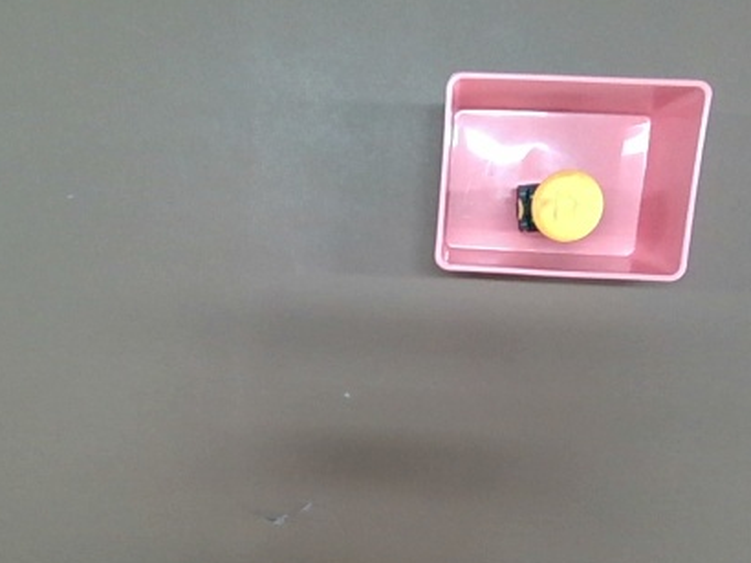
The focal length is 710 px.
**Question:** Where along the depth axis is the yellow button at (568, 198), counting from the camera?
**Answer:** 390 millimeters

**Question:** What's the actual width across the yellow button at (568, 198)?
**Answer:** 39 millimeters

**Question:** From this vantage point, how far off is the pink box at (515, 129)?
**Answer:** 460 millimeters

